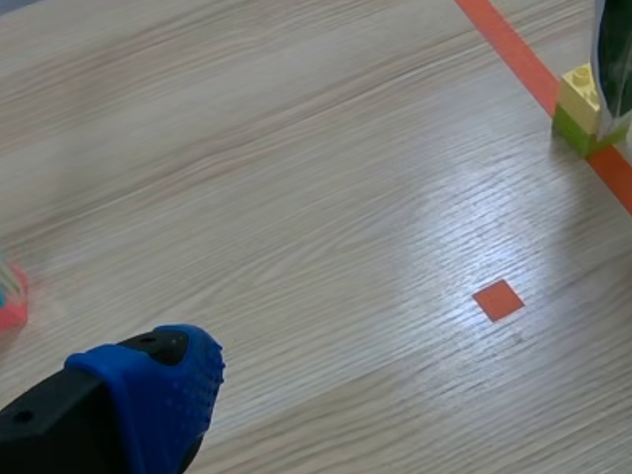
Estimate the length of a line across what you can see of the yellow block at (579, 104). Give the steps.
Real span ≈ 3.6 cm
Edges: (570, 71), (588, 134)
Span in pixels = √((588 − 570)² + (134 − 71)²) = 66 px
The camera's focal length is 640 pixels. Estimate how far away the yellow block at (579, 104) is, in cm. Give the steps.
Distance from the camera = focal length × real span ÷ span in pixels = 640 × 3.6 ÷ 66 = 34.9 cm
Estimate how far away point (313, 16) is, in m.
0.44
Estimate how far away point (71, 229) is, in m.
0.38
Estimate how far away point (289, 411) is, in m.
0.32
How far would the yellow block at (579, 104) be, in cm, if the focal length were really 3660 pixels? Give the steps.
Distance from the camera = focal length × real span ÷ span in pixels = 3660 × 3.6 ÷ 66 = 199.6 cm
